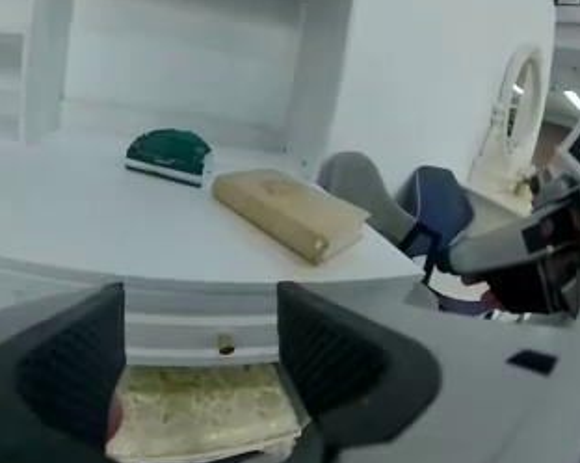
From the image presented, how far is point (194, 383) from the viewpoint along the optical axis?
52.0cm

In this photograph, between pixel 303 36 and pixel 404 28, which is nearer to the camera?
pixel 303 36

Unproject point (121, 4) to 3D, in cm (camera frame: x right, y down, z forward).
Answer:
(-42.6, -59.6, 48.8)

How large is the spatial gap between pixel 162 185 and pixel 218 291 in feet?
0.843

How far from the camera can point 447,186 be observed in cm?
129.0

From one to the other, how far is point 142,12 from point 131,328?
0.767m

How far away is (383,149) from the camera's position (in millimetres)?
1107

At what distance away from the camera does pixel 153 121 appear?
2.284 feet

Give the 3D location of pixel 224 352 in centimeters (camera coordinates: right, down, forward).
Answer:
(-7.3, 15.1, 34.7)

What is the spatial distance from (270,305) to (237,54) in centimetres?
69.9

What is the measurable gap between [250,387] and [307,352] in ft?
1.716

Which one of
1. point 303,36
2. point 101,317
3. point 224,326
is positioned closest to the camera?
point 101,317

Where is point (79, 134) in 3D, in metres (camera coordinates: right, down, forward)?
(-0.541, -0.227, 0.559)

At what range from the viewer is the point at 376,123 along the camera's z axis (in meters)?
1.029

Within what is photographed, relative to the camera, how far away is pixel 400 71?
3.159 ft

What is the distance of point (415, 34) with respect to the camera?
913 millimetres

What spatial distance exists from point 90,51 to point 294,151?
2.224 ft

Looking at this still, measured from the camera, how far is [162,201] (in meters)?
0.420

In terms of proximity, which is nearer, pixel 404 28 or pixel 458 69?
pixel 404 28

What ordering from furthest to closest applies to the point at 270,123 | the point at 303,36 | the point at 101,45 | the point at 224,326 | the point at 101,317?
the point at 270,123, the point at 303,36, the point at 101,45, the point at 224,326, the point at 101,317

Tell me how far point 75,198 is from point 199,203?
20.2 cm

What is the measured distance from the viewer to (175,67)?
649 millimetres

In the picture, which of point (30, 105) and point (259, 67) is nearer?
point (30, 105)
